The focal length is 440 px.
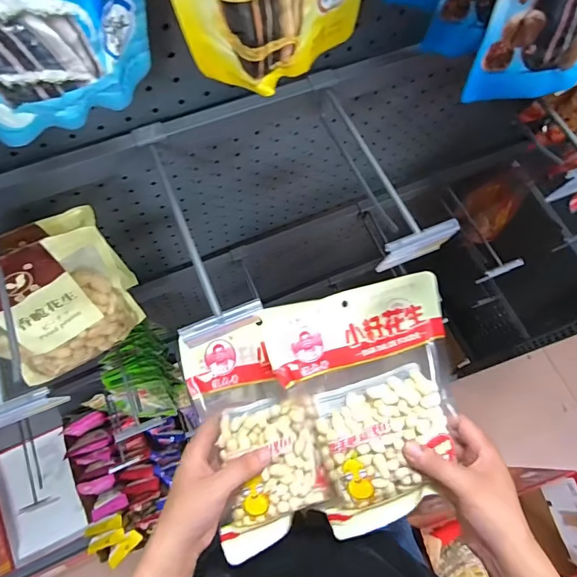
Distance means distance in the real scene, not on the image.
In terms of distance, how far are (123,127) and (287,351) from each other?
0.26 m

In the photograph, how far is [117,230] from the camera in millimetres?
534

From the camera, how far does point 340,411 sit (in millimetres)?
463

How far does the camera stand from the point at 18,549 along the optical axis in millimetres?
1156

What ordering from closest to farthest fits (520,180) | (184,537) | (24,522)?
(184,537) < (520,180) < (24,522)

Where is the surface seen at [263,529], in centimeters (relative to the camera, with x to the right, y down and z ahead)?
(-2.7, 25.6, 47.0)

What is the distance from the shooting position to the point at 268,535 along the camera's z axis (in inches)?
18.58

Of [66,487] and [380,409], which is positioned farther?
[66,487]

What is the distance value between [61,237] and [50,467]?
1.07m

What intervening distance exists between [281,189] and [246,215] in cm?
6.6

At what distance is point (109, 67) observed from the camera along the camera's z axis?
0.881 ft

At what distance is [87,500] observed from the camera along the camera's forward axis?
1.11 meters

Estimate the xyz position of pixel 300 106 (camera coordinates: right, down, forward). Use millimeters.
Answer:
(12, -197, 477)

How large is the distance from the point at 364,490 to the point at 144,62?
1.400 feet

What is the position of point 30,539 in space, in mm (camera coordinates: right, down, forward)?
(-698, 676, 1181)

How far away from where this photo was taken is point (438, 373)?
458 mm

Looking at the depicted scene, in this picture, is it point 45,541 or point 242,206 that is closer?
point 242,206

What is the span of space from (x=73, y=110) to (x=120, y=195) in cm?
20.4

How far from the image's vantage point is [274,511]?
0.46 metres

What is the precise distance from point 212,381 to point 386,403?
0.596 feet

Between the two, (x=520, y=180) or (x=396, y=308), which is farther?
(x=520, y=180)

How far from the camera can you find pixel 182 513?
1.398 feet

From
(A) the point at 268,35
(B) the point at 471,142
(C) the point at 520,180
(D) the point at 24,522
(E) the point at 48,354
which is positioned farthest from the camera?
(D) the point at 24,522
